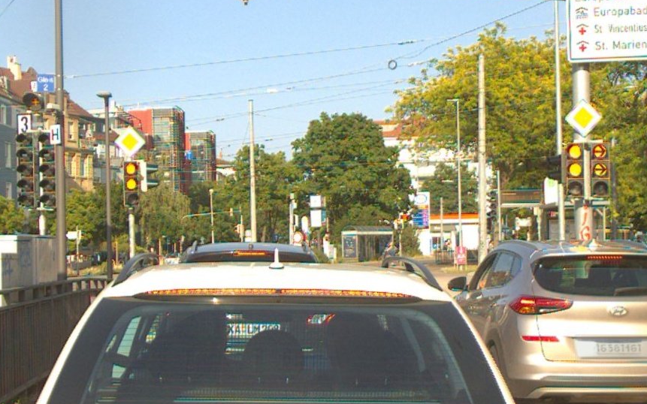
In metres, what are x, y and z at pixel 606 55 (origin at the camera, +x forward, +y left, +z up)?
(19.30, -4.42, 2.17)

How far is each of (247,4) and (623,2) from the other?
5.87 meters

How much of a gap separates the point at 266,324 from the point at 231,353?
0.13m

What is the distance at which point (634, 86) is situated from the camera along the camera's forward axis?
44.9 m

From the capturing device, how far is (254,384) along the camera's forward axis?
333 cm

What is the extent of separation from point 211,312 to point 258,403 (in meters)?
0.31

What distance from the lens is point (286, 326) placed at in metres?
3.54

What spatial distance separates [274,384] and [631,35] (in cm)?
1691

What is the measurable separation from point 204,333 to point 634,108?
49.6 metres

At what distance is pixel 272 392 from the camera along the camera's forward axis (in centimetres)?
346

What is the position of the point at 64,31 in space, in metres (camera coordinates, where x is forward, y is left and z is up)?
(13.69, 2.93, 1.83)

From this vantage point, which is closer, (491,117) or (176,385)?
(176,385)

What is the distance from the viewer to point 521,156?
73.5 metres

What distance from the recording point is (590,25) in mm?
19287

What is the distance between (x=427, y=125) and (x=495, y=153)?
460cm

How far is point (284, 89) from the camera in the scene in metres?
58.4

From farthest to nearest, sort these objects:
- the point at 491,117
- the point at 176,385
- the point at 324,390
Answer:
the point at 491,117 → the point at 176,385 → the point at 324,390

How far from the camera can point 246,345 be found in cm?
344

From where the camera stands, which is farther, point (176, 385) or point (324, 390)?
point (176, 385)

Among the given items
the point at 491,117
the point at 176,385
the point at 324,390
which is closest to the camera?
the point at 324,390

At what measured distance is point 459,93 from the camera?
6831 cm

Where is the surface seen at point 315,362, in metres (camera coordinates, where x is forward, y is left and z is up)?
(3.58, 0.03, -0.45)
